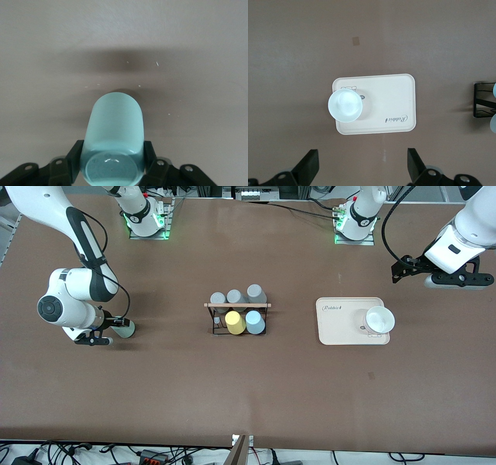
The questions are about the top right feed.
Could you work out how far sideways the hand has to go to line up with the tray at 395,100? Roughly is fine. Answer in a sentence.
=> With respect to the gripper tips, the lateral displacement of the tray at 395,100 is 9 centimetres right.
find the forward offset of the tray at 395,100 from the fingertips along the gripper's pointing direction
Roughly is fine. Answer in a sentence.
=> Along where the gripper points, the separation between its tips and the tray at 395,100 is 41 centimetres.
